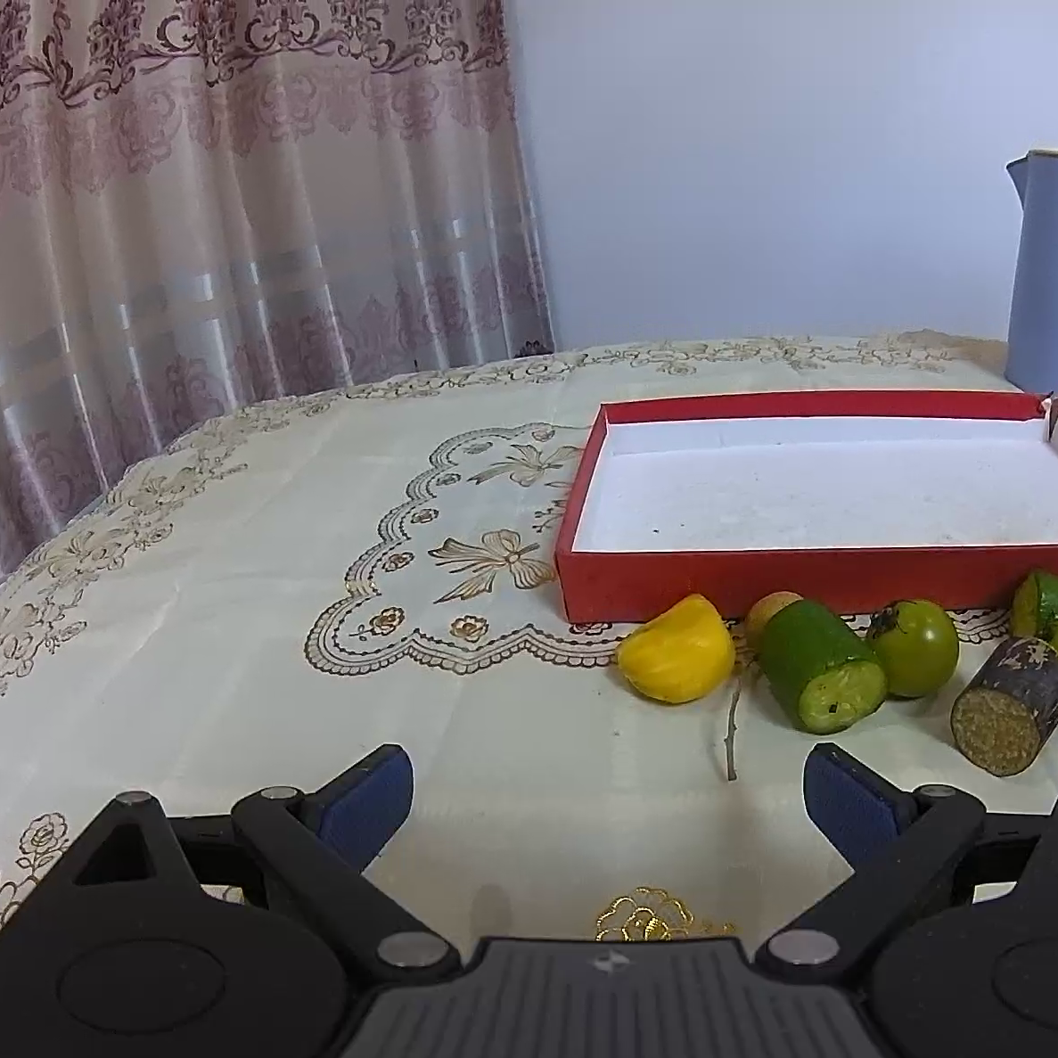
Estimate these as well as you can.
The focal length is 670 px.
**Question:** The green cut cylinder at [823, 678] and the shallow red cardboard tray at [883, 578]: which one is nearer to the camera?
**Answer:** Of the green cut cylinder at [823, 678] and the shallow red cardboard tray at [883, 578], the shallower in depth is the green cut cylinder.

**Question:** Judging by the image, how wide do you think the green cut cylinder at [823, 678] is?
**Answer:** The physical width of the green cut cylinder at [823, 678] comes out to 34 mm.

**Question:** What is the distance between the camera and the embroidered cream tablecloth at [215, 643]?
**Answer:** The picture puts the embroidered cream tablecloth at [215, 643] at a depth of 293 mm.

